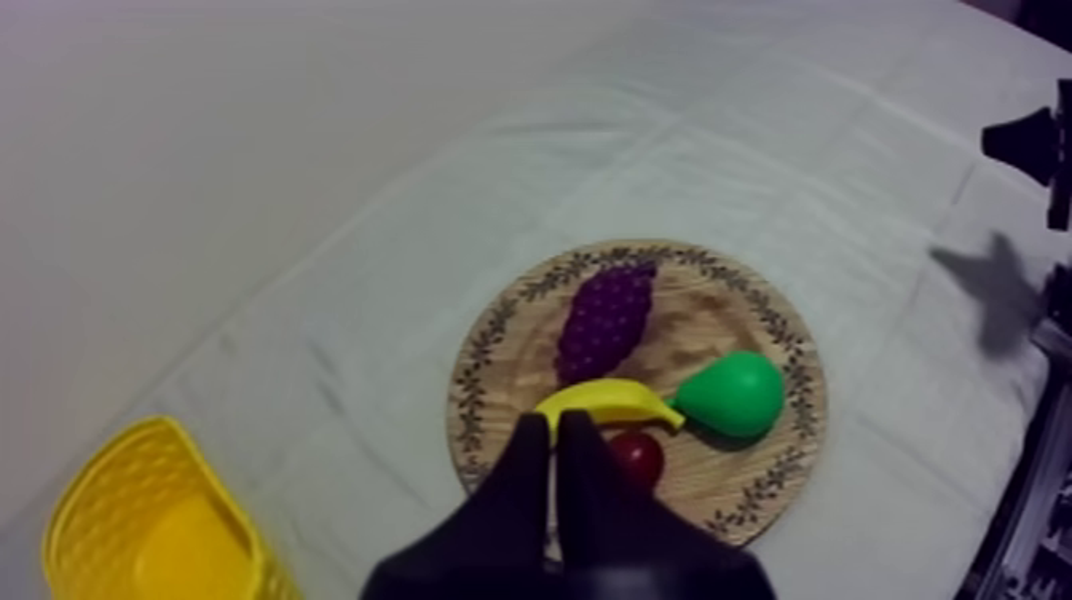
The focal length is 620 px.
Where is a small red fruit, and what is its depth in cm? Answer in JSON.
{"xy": [645, 450], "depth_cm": 44.3}
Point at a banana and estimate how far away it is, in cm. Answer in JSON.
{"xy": [619, 401], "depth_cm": 48.7}
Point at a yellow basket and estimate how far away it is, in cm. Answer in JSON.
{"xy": [150, 538], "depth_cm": 48.8}
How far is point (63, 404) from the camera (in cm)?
53.4
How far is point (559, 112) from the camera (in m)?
0.784
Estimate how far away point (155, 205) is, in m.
0.535
